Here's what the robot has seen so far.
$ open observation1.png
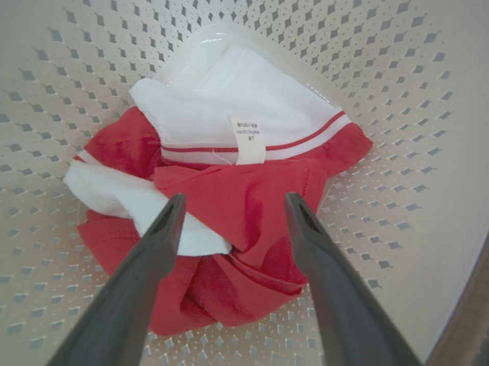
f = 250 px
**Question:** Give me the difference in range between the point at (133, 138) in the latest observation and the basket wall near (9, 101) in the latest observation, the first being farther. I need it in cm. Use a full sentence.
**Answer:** The depth gap between the basket wall near (9, 101) in the latest observation and the farther point at (133, 138) in the latest observation is 8.0 centimeters.

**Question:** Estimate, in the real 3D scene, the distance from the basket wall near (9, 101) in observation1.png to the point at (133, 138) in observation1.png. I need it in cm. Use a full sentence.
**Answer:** The basket wall near (9, 101) in observation1.png and the point at (133, 138) in observation1.png are 8.1 centimeters apart.

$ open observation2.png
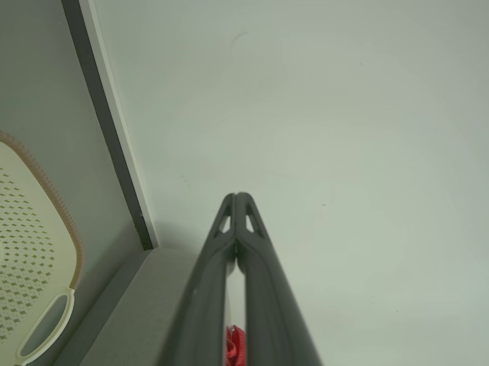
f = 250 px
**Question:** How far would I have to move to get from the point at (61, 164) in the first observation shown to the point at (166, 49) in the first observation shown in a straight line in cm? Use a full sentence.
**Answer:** From the point at (61, 164) in the first observation shown to the point at (166, 49) in the first observation shown it is 10.2 centimeters.

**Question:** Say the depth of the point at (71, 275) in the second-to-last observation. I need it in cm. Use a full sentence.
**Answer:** The depth of the point at (71, 275) in the second-to-last observation is 16.7 centimeters.

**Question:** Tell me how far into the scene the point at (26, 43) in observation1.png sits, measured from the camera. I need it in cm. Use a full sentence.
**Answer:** Measured from the camera, the point at (26, 43) in observation1.png is 8.7 centimeters away.

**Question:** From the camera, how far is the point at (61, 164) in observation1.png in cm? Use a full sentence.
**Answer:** In camera coordinates, the point at (61, 164) in observation1.png has a depth of 14.0 centimeters.

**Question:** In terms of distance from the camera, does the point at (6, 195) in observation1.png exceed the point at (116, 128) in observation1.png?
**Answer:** nope

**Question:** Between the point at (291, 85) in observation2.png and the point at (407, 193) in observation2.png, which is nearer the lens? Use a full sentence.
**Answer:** Of the two, the point at (407, 193) in observation2.png and the point at (291, 85) in observation2.png, the one nearest the camera is the point at (291, 85) in observation2.png.

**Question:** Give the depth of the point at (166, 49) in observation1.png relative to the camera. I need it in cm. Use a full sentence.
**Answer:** The camera is separated from the point at (166, 49) in observation1.png by 16.8 centimeters.

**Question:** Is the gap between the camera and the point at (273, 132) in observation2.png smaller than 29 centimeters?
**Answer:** nope

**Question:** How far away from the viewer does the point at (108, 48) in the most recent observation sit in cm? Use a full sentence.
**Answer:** The point at (108, 48) in the most recent observation lies at roughly 38.6 centimeters from the camera.

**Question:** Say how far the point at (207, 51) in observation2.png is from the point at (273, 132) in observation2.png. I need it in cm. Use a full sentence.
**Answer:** The point at (207, 51) in observation2.png and the point at (273, 132) in observation2.png are 15.5 centimeters apart.

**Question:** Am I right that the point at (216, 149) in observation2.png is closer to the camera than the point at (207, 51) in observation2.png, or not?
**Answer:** nope

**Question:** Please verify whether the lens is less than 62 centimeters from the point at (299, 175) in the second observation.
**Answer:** yep

